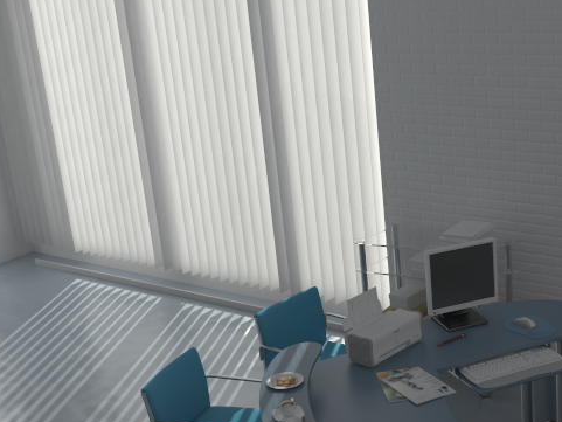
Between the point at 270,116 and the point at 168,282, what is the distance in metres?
1.95

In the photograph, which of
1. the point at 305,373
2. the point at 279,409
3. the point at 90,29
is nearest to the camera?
the point at 279,409

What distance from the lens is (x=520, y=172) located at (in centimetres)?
584

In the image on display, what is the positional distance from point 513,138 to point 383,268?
1094 millimetres

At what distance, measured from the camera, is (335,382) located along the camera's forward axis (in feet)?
15.0

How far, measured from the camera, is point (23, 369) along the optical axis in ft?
23.0

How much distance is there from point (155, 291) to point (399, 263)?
2620 mm

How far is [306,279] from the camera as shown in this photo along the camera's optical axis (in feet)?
24.0

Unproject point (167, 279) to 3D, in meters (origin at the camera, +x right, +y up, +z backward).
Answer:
(-0.92, -0.56, -8.46)

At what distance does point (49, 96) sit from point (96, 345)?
2322 mm

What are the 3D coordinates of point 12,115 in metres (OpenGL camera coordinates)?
(-2.29, 0.81, -9.00)

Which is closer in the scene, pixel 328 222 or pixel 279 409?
pixel 279 409

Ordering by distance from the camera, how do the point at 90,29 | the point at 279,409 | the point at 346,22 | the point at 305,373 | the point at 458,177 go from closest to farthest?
the point at 279,409 → the point at 305,373 → the point at 458,177 → the point at 346,22 → the point at 90,29

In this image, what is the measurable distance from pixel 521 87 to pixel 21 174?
16.3 ft

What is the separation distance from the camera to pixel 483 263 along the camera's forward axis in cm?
498

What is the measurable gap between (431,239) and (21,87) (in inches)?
168

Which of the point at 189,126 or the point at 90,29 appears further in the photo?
the point at 90,29

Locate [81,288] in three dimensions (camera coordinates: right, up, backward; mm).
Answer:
(-1625, -631, -8495)

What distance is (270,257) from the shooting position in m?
7.44

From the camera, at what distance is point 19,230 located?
30.9ft

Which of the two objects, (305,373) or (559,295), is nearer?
(305,373)

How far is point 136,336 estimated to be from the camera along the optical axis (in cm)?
738

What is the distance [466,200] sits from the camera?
613 cm
